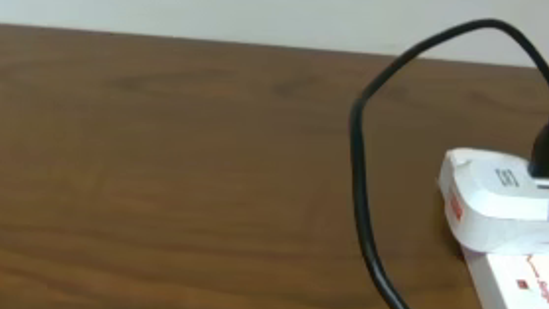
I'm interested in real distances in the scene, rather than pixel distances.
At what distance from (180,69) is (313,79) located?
116 mm

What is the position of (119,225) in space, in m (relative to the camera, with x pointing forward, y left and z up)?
(0.372, 0.092, -0.042)

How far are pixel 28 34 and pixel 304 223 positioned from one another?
0.354 m

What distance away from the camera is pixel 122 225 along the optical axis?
373 millimetres

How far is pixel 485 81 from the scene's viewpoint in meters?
0.579

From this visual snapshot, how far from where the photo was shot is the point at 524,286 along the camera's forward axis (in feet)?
1.064

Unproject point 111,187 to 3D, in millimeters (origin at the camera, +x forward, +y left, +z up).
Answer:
(401, 104, -21)

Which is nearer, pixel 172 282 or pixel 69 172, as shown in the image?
pixel 172 282

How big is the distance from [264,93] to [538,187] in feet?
0.795

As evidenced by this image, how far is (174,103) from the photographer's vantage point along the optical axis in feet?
1.634

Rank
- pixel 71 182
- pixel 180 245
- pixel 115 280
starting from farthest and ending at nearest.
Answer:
1. pixel 71 182
2. pixel 180 245
3. pixel 115 280

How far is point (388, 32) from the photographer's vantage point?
0.606m

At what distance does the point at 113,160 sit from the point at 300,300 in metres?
0.168

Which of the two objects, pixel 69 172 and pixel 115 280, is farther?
pixel 69 172

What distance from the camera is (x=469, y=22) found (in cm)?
59.8

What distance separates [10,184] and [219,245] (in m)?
0.143

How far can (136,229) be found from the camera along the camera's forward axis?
1.215ft

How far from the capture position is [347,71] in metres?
0.571

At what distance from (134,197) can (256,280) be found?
0.101 meters

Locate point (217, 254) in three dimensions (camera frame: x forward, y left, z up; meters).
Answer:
(0.359, 0.033, -0.056)

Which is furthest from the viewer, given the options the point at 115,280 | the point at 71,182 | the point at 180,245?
the point at 71,182

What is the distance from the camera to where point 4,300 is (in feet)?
1.039

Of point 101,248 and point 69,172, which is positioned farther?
point 69,172
